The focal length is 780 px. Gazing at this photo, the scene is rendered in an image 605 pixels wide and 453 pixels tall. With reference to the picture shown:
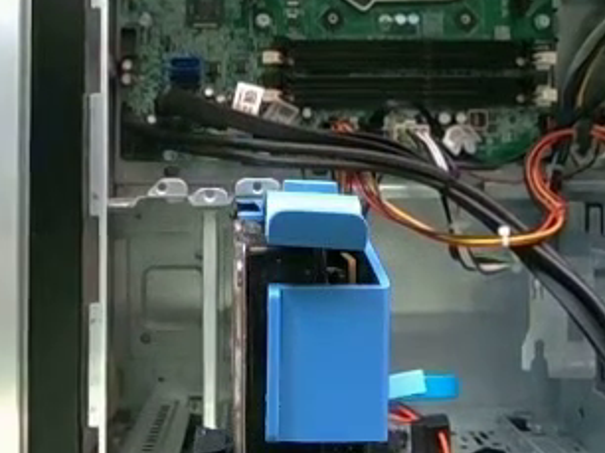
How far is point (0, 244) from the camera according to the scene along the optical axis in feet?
1.45

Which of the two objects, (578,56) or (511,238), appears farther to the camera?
(578,56)

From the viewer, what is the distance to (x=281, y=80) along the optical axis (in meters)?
0.42

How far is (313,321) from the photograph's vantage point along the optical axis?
127 millimetres

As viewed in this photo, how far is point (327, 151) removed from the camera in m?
0.36

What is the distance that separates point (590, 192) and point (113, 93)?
0.25 meters

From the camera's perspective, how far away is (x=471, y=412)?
0.46 metres

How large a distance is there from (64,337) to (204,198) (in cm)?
7.0

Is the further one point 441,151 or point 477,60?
point 477,60

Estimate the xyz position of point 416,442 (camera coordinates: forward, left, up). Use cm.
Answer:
(31.8, -4.4, -8.4)

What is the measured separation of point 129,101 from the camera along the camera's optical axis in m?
0.42

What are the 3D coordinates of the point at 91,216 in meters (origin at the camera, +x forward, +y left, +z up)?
(0.279, 0.076, 0.004)

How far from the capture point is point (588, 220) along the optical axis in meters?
0.41

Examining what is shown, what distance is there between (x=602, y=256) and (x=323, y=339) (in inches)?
11.71

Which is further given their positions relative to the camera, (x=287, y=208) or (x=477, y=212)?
(x=477, y=212)

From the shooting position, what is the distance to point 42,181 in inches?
10.68

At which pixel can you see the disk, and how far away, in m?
(329,337), 0.127 m

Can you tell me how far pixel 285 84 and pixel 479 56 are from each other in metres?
0.11
